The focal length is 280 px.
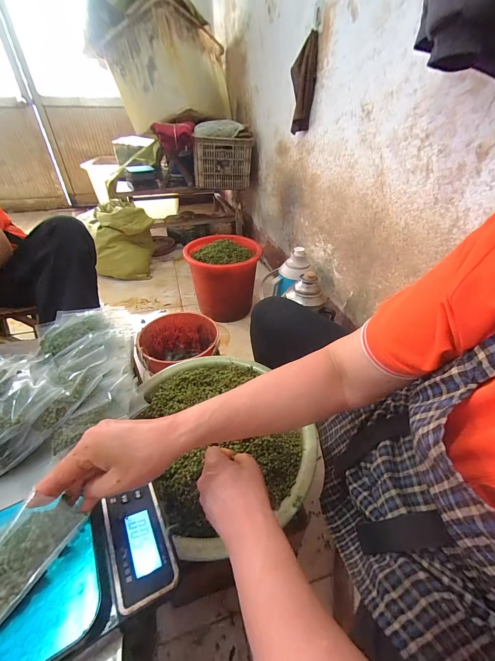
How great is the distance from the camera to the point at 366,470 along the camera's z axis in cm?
40.0

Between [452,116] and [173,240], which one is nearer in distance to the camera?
[452,116]

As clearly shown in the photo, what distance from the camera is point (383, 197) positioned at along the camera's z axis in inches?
32.55

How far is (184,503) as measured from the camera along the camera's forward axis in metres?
0.42

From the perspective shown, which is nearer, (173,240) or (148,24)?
(148,24)

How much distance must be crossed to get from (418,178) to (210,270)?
79.0 cm

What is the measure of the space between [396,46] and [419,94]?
0.16 meters

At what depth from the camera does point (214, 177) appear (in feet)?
5.84

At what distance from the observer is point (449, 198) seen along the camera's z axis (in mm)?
633

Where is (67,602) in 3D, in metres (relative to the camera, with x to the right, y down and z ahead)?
(-0.160, 0.242, 0.246)

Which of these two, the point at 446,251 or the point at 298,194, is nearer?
the point at 446,251

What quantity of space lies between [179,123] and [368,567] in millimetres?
2059

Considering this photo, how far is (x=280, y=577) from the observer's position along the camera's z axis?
0.755ft

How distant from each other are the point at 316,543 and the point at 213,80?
2804 millimetres

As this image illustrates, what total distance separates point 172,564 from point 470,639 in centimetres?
29.4

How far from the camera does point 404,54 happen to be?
2.268 ft

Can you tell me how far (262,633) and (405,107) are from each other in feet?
3.35

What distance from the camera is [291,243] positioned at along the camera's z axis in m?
1.47

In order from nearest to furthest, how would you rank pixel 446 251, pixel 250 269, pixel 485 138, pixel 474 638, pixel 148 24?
pixel 474 638
pixel 485 138
pixel 446 251
pixel 250 269
pixel 148 24

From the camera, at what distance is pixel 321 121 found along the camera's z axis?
41.82 inches

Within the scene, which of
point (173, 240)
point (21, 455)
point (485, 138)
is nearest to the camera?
point (21, 455)

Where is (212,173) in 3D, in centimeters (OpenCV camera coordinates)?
(-22.4, -99.6, 175.4)

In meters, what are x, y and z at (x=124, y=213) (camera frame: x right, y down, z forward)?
(-0.734, -0.697, 1.647)
